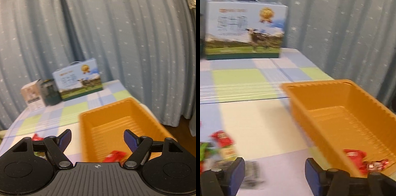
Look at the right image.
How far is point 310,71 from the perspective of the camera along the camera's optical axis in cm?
66.4

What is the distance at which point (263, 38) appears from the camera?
64.8cm

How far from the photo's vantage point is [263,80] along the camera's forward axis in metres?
0.537

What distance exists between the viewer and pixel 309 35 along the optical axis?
95.1cm

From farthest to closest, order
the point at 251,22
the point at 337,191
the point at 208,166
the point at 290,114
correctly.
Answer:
the point at 251,22, the point at 290,114, the point at 208,166, the point at 337,191

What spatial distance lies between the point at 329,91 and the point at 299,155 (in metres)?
0.198

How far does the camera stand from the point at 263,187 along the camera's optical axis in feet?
0.841

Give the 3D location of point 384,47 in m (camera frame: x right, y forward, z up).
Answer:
(0.565, 1.137, 0.333)

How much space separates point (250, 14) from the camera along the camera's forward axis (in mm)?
585

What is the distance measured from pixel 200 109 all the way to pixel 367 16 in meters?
1.070

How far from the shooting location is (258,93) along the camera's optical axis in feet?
1.558

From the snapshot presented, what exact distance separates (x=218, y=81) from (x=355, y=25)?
91.0 cm

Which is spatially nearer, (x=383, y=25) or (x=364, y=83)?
(x=383, y=25)

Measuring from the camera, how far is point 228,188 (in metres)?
0.087

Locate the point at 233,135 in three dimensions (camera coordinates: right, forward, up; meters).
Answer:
(-0.118, 0.334, -0.069)

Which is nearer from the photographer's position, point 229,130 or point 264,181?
point 264,181

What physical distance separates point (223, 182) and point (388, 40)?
1.265 metres

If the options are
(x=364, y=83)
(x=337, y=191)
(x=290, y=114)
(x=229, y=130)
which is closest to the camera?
(x=337, y=191)

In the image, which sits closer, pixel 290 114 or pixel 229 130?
pixel 229 130

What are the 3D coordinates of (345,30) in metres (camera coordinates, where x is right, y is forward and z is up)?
(0.286, 1.072, 0.405)

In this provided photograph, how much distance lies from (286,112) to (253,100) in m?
0.083

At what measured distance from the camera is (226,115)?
37.5 centimetres

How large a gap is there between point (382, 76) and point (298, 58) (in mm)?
726
